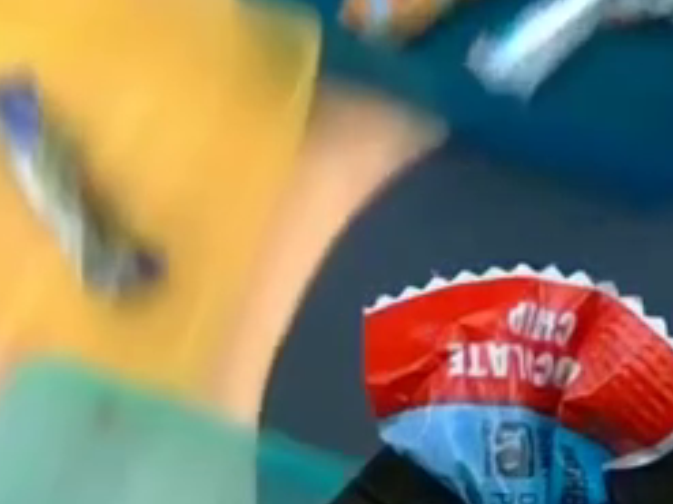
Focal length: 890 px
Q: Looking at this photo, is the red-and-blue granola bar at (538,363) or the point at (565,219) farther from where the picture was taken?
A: The point at (565,219).
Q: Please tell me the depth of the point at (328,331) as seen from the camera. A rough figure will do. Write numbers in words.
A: Forty-three centimetres.
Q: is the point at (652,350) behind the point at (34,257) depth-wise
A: No.
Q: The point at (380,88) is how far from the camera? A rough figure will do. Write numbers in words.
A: Forty-five centimetres.
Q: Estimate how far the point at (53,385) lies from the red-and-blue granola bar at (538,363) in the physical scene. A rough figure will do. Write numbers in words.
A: Thirty-eight centimetres.
